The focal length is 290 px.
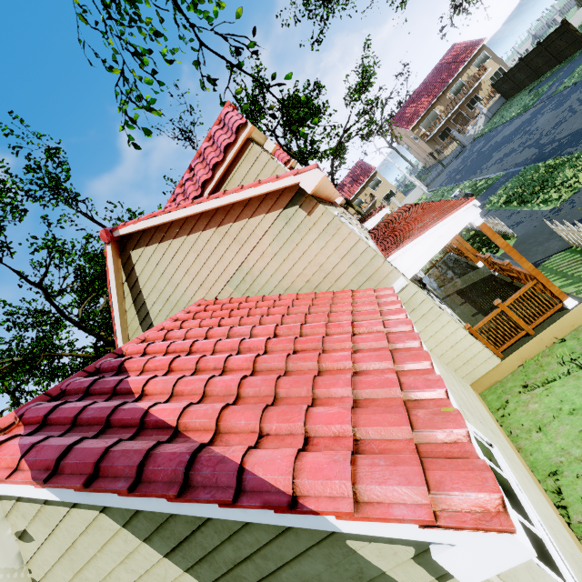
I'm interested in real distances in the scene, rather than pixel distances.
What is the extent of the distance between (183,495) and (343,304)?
4.15 metres

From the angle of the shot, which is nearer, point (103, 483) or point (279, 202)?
point (103, 483)

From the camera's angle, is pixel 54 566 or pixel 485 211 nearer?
pixel 54 566

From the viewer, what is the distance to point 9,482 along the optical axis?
8.21ft

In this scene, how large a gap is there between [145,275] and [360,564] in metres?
7.53

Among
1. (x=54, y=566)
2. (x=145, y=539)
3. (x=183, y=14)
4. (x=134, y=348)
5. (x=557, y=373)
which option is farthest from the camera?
(x=183, y=14)

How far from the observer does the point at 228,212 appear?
692 centimetres

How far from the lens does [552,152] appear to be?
541 inches

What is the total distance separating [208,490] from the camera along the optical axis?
7.02ft

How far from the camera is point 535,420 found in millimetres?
5445

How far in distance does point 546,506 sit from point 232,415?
15.0 feet

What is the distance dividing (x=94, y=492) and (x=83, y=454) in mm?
389

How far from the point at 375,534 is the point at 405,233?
686 centimetres

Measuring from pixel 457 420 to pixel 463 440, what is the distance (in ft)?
0.51

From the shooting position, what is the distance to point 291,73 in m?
8.73

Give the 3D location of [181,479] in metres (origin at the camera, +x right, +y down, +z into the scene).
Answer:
(-0.84, 1.44, 2.22)

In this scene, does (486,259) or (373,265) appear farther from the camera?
(486,259)

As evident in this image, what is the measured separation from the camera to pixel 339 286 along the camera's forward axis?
270 inches

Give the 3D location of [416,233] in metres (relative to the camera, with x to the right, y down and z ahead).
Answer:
(2.82, -1.29, 6.52)

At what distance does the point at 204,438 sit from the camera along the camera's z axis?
2656mm

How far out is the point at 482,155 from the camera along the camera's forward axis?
81.0 feet

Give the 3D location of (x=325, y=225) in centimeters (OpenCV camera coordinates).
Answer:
(77, -149, 655)

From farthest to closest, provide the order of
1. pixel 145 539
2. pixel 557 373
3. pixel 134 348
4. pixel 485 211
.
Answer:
pixel 485 211 > pixel 557 373 > pixel 134 348 > pixel 145 539
